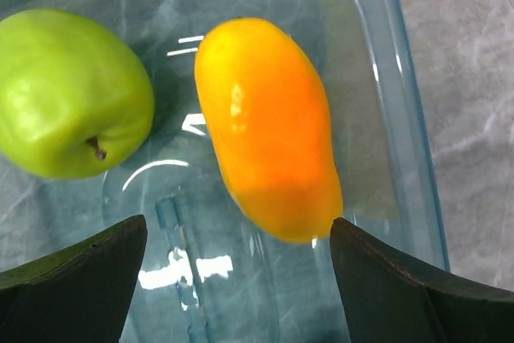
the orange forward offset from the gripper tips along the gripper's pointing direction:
3.2 centimeters
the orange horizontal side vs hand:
Right
